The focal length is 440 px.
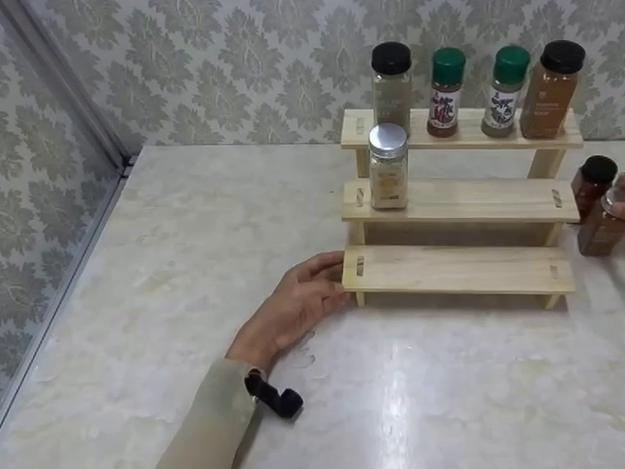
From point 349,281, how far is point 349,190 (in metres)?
0.118

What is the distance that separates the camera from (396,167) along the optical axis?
0.481 m

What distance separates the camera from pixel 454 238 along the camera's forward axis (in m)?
0.638

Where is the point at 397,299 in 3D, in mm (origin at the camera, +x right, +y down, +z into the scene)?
(116, 89, 585)

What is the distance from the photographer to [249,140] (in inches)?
32.14

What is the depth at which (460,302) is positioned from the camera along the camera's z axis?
56.8 cm

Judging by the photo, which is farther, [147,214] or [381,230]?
[147,214]

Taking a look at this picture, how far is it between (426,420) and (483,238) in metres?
0.279

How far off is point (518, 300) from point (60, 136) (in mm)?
744

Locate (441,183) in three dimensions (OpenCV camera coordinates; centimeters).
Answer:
(16.7, -6.6, 54.8)

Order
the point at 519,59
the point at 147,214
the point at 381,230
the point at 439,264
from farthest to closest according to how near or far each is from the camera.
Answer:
the point at 147,214, the point at 381,230, the point at 439,264, the point at 519,59

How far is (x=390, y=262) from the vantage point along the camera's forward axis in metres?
0.562

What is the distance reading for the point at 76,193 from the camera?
0.798m

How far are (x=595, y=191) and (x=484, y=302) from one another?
21.9 centimetres

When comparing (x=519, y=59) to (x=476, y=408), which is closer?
(x=519, y=59)

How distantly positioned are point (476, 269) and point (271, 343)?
10.64 inches

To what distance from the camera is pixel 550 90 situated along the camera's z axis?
0.443 meters

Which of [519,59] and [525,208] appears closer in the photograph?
[519,59]

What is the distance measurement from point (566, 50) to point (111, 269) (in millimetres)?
665

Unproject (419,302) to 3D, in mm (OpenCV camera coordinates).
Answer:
(146, 92, 577)

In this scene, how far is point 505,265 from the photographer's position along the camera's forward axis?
1.741 ft

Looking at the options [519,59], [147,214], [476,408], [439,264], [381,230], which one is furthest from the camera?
[147,214]

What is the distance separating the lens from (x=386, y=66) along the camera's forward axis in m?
0.469
